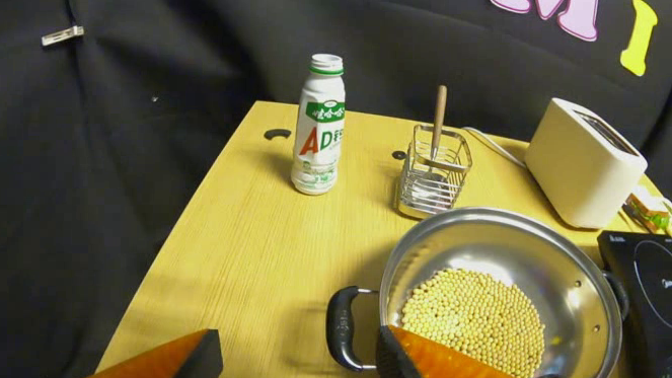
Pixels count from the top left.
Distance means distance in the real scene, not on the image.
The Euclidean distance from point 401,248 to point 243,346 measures 17.2 centimeters.
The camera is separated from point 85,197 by 53.3 centimeters.
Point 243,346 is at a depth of 24.8 centimeters.
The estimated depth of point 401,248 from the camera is 28.9 centimeters.
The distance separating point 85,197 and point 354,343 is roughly 60.9 centimeters.
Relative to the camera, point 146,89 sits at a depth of 59.8 centimeters.
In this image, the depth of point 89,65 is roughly 48.5 centimeters.
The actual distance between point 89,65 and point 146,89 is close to 15.1 centimeters.
